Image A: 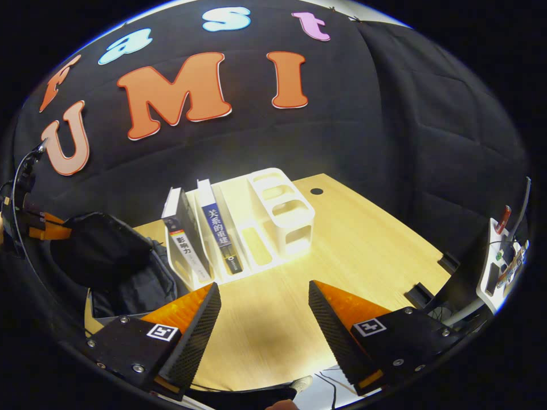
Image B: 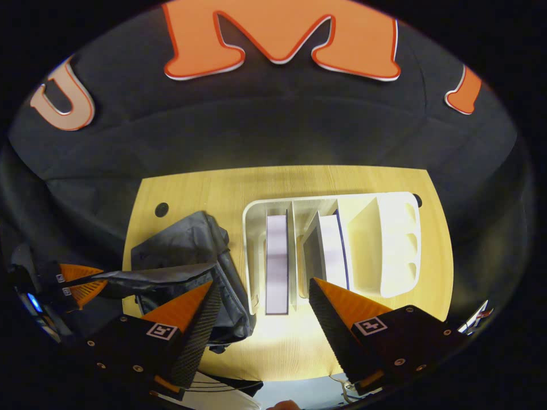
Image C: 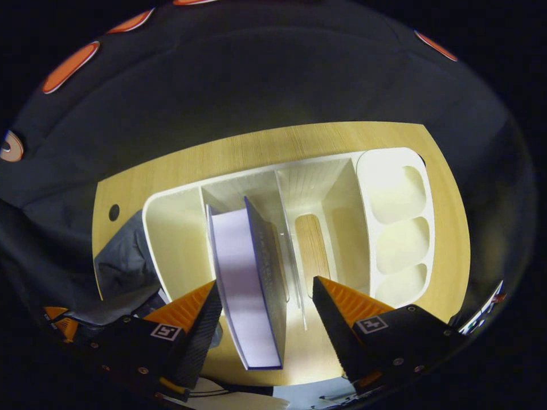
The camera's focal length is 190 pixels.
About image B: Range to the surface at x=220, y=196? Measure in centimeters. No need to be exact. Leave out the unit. 53
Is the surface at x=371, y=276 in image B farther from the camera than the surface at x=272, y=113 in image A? no
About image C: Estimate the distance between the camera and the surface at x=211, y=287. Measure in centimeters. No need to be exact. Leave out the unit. 13
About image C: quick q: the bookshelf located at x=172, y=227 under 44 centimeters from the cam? yes
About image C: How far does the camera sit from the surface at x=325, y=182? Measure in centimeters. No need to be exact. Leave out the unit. 23
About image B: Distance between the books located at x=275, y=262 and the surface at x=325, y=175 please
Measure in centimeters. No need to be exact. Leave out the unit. 42
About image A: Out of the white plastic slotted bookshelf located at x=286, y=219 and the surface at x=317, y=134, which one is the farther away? surface at x=317, y=134
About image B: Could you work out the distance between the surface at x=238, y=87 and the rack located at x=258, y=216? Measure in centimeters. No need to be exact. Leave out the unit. 27
